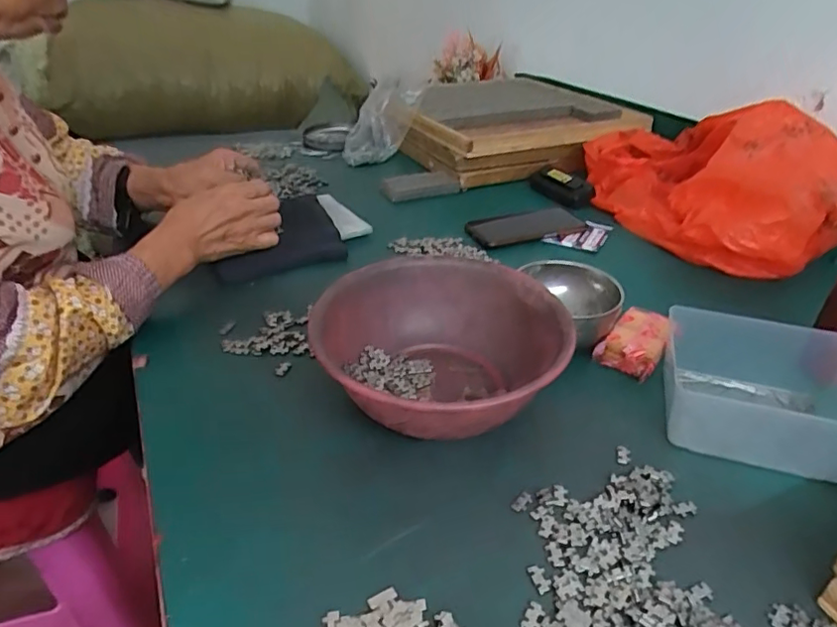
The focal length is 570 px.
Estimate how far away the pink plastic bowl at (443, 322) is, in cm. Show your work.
Opposite edges: (309, 340), (576, 340)
True span: about 23.4 cm
Span in the image = 576 - 309 = 267 px
Distance from the camera = focal length * true span / span in the image = 570 * 23.4 / 267 = 50.0 cm
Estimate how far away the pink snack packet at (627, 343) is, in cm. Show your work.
Opposite edges: (646, 310), (619, 371)
True span: about 6.6 cm
Span in the image = sqrt((646 - 619)^2 + (371 - 310)^2) = 67 px
Distance from the camera = focal length * true span / span in the image = 570 * 6.6 / 67 = 56.1 cm
